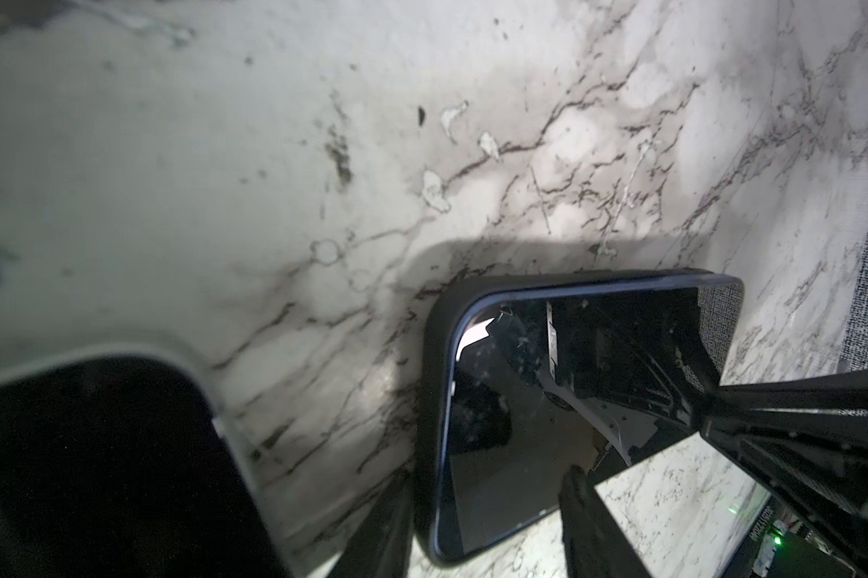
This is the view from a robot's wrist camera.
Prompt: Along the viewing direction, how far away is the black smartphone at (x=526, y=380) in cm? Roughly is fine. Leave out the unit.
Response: 10

